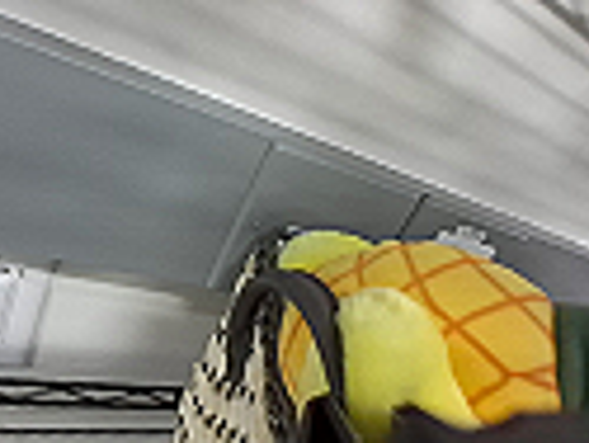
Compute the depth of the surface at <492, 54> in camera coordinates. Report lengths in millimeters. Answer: 337 mm.
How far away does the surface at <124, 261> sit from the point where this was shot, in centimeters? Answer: Its depth is about 27.6 cm.
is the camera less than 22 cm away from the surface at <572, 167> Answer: No
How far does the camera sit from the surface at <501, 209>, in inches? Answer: It's about 17.0 in away.
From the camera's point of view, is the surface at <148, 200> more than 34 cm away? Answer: No
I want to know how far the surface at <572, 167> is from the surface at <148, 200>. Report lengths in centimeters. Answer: 40.3 cm
